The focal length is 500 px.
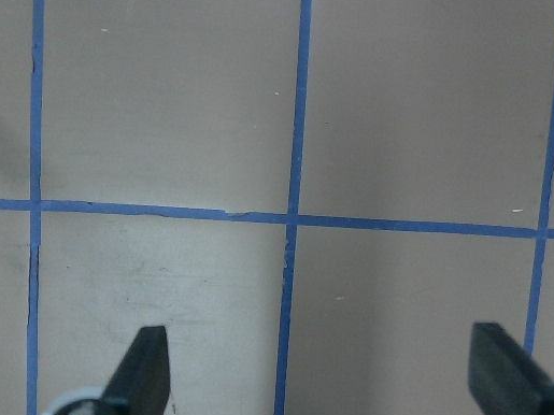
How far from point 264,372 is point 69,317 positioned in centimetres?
19.3

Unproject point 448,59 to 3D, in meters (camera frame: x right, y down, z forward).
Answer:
(0.157, -0.136, 0.463)

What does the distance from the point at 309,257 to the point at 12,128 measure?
0.30 meters

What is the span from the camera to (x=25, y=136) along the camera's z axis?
463 millimetres

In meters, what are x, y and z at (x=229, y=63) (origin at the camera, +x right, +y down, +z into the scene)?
(-0.043, -0.131, 0.460)

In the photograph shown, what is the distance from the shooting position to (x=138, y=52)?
458 mm

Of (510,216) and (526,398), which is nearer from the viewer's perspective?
(526,398)

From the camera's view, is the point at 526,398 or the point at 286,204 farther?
the point at 286,204

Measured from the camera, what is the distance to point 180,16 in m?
0.46

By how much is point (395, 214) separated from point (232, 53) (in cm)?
21.2

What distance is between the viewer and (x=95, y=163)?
0.47 metres

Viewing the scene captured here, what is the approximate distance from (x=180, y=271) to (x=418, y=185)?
239 millimetres

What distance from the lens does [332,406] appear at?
1.611ft

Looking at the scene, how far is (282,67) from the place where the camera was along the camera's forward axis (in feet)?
1.51

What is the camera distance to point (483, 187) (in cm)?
47.4

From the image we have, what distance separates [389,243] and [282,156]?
0.13 meters

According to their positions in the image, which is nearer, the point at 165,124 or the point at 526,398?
the point at 526,398

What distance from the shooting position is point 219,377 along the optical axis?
1.596 feet

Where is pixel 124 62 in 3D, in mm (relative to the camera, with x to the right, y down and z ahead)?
(-138, -131, 459)

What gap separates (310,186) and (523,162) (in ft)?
0.66

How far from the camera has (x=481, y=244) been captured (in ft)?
1.57
